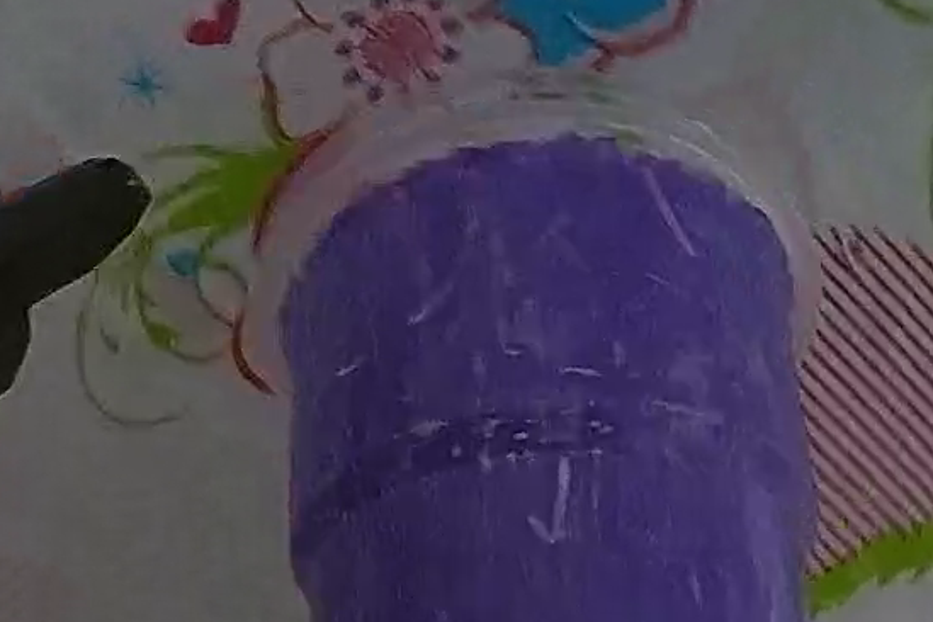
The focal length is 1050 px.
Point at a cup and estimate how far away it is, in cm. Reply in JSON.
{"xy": [553, 478], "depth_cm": 9.4}
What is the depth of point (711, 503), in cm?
9.7
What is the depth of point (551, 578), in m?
0.09
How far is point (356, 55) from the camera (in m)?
0.16
